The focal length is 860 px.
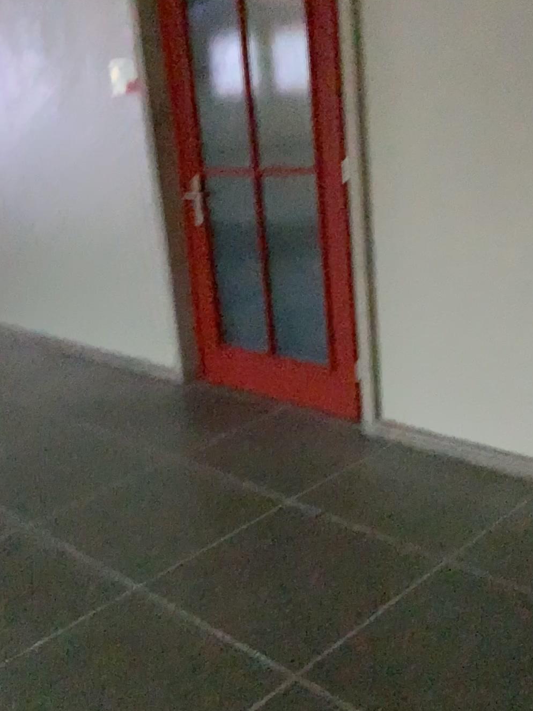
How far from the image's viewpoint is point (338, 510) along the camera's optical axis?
3.03m

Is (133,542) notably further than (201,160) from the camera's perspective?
No

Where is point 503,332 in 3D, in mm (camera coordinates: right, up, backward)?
(856, 81, -3089)

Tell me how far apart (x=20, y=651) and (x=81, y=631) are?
0.17 metres

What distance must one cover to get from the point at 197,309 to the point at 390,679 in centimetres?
257

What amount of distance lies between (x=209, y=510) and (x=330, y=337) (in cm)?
103

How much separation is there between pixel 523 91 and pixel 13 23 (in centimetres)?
330

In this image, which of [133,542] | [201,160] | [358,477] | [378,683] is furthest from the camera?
[201,160]

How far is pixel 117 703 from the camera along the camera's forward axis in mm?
2155

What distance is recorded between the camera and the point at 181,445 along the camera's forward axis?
3.70 metres

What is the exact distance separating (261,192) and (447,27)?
1.21 metres

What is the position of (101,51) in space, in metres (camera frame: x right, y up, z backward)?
(-0.85, 1.57, -4.35)

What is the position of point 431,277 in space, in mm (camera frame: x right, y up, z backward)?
(629, 300, -3257)

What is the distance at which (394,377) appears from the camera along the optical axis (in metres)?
3.50

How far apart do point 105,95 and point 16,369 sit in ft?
5.43

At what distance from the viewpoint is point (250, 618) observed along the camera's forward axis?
245 cm

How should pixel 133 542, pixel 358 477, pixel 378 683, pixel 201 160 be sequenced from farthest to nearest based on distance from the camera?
1. pixel 201 160
2. pixel 358 477
3. pixel 133 542
4. pixel 378 683

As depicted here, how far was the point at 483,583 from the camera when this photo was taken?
2.50 m

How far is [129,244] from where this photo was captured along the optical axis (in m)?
4.62

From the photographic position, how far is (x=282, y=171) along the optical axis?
377 centimetres

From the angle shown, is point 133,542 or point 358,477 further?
point 358,477

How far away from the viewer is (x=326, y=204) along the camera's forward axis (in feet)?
11.7
